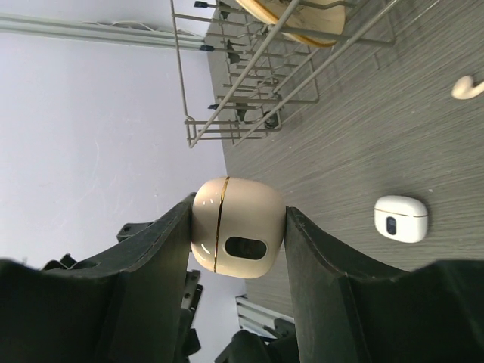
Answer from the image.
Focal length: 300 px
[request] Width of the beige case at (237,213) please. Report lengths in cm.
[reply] About 4.2cm.
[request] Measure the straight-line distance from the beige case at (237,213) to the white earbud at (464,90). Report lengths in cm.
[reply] About 22.6cm.
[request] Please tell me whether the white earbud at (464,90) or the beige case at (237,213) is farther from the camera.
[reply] The white earbud.
